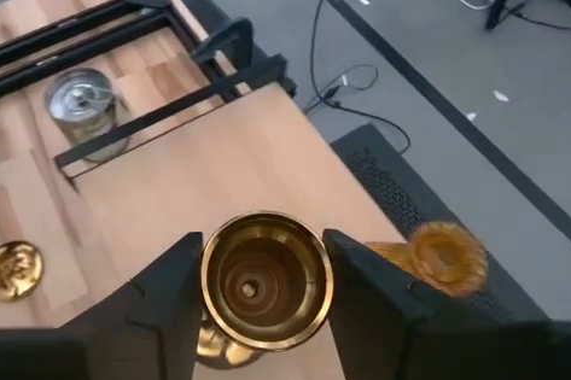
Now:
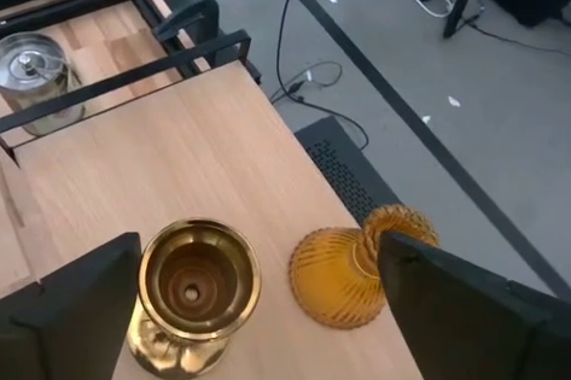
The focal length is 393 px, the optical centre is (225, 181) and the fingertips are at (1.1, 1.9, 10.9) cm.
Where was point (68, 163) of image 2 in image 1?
[123, 188]
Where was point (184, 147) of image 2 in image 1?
[229, 168]
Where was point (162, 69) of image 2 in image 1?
[205, 97]
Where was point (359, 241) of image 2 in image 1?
[404, 258]
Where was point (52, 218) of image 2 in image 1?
[111, 239]
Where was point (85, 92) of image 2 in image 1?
[136, 124]
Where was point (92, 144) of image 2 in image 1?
[144, 169]
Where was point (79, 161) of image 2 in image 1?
[132, 185]
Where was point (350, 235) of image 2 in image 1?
[395, 251]
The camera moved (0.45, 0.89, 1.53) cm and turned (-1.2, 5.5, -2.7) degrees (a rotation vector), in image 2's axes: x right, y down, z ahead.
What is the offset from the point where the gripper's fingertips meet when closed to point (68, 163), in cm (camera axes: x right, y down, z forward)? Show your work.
Match in image 1: (123, 188)
Lens distortion: small
Without the rotation = (123, 188) rotated by (1.2, -5.5, 2.7) degrees = (82, 174)
Parallax in x = 82 - 68 = 14 px
Pixels from centre = 82 - 225 = -143 px
Depth = (focal length × move right - pixels from centre × move ahead) / parallax = (393 × 0.45 - (-143) × 1.53) / 14 = (176.85 - (-218.79)) / 14 = 395.64 / 14 = 28.3 cm
Right of the camera = (x - centre x) × depth / focal length = (68 - 225) × 28.3 / 393 = -11.3 cm
Down from the camera = (y - centre y) × depth / focal length = (163 - 181) × 28.3 / 393 = -1.3 cm
Offset = (right, down, depth) - fingertips = (-11.3, -1.3, 28.3) - (1.1, 1.9, 10.9) = (-12.4, -3.2, 17.4) cm
Is that point where the fingertips would close? no
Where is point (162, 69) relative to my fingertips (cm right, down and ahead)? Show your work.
Match in image 1: (205, 97)
Lens distortion: small
Without the rotation = (205, 97) rotated by (1.2, -5.5, 2.7) degrees = (171, 86)
Parallax in y = 86 - 69 = 17 px
Pixels from centre = 86 - 181 = -95 px
Depth = (focal length × move down - pixels from centre × move ahead) / parallax = (393 × 0.89 - (-95) × 1.53) / 17 = (349.77 - (-145.35)) / 17 = 495.12 / 17 = 29.1 cm
Right of the camera = (x - centre x) × depth / focal length = (162 - 225) × 29.1 / 393 = -4.7 cm
Down from the camera = (y - centre y) × depth / focal length = (69 - 181) × 29.1 / 393 = -8.3 cm
Offset = (right, down, depth) - fingertips = (-4.7, -8.3, 29.1) - (1.1, 1.9, 10.9) = (-5.8, -10.2, 18.2) cm
Is that point where the fingertips would close? no
